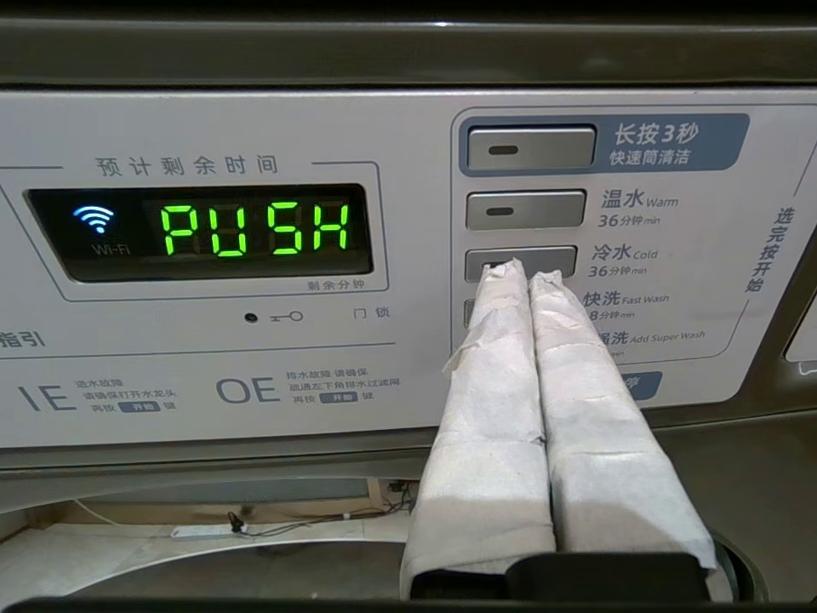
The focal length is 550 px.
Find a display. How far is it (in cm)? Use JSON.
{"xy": [261, 231], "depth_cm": 12.5}
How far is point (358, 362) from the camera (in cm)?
15.2
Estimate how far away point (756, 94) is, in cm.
11.7
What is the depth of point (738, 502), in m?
0.25
